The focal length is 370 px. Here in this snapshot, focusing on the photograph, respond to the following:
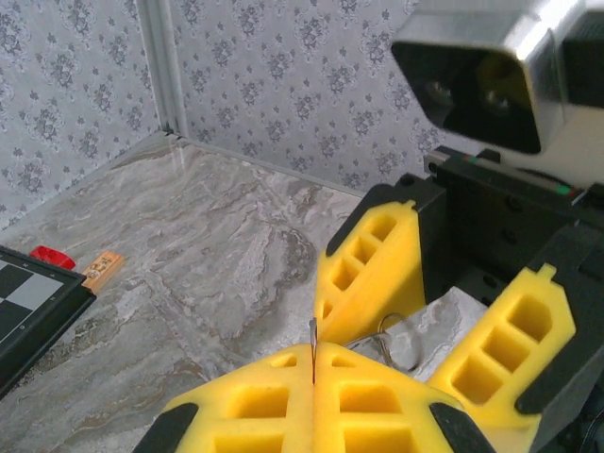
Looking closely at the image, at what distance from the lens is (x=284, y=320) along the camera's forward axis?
0.46 m

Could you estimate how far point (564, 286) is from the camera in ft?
0.33

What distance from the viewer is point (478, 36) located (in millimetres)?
85

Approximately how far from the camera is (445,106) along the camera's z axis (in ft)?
0.36

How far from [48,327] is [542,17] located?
495mm

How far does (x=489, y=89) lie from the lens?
0.09 m

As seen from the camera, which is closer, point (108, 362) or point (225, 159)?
point (108, 362)

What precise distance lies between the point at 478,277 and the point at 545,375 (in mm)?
73

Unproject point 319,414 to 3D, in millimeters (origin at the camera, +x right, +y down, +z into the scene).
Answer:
(2, 31, 61)

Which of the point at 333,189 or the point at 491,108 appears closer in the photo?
the point at 491,108

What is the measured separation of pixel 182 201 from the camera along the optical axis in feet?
2.02

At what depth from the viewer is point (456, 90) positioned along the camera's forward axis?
0.10 meters

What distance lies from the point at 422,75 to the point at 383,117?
22.46 inches

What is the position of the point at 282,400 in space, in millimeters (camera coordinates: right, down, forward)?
(-5, 33, 71)

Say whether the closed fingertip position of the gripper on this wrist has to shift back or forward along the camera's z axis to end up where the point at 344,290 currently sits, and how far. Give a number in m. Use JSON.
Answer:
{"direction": "forward", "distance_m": 0.054}

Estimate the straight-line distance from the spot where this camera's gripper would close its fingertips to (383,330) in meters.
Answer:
0.07

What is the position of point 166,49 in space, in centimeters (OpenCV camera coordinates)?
(-27.4, -34.8, 71.9)

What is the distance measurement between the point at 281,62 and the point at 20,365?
1.899 ft

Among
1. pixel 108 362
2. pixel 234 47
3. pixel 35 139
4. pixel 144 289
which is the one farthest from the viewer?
pixel 234 47

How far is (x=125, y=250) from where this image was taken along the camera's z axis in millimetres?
526

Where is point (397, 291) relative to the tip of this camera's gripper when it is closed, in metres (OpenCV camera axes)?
(0.036, -0.009, 0.057)

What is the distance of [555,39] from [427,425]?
82 millimetres

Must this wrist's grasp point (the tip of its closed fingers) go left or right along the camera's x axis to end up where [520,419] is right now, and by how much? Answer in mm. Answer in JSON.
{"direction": "right", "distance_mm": 51}

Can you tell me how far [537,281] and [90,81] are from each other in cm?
72.6

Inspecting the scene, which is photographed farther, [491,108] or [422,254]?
[422,254]

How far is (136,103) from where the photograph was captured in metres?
0.73

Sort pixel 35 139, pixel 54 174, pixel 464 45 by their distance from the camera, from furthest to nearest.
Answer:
pixel 54 174 > pixel 35 139 > pixel 464 45
